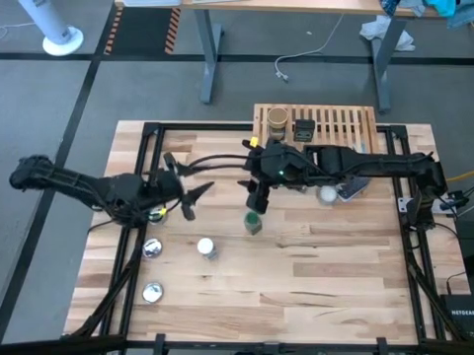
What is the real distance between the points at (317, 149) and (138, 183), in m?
0.41
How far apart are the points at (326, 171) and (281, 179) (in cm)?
11.0
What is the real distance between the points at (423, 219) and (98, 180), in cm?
87.8
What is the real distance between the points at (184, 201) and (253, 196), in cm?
19.7
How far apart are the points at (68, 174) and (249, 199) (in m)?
0.46
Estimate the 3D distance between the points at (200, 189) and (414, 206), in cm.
60.4
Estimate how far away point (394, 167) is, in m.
0.63
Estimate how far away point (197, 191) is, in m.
0.79
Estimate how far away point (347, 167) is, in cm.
61.5
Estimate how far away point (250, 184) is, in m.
0.71
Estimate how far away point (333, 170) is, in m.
0.61
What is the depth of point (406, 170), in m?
0.63
